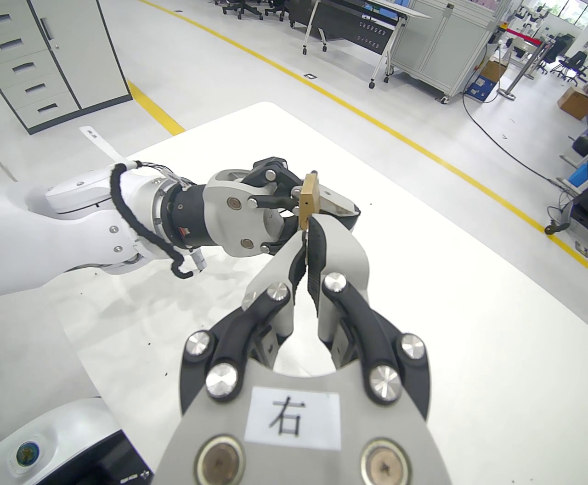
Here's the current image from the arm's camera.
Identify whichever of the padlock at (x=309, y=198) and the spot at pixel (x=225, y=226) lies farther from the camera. spot at pixel (x=225, y=226)
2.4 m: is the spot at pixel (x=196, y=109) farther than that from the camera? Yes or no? No.
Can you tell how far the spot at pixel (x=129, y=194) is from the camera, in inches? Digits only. 6.7
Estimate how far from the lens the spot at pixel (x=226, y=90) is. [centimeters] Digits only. 211.0
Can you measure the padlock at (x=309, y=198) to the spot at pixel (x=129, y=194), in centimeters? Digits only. 15.0
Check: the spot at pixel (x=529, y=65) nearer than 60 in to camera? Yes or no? No.
